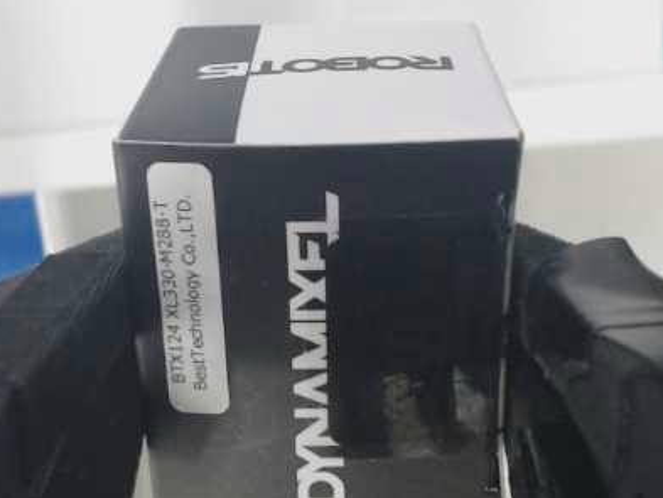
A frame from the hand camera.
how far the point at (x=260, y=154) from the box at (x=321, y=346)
25 mm
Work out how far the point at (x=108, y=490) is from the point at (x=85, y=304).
29 mm
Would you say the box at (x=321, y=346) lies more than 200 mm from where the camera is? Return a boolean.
false
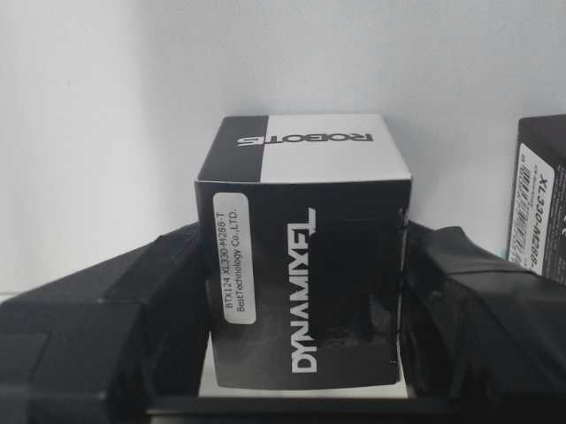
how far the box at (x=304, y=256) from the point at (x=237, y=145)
36 mm
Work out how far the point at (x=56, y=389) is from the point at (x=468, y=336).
59 mm
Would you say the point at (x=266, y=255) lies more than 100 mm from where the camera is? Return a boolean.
true
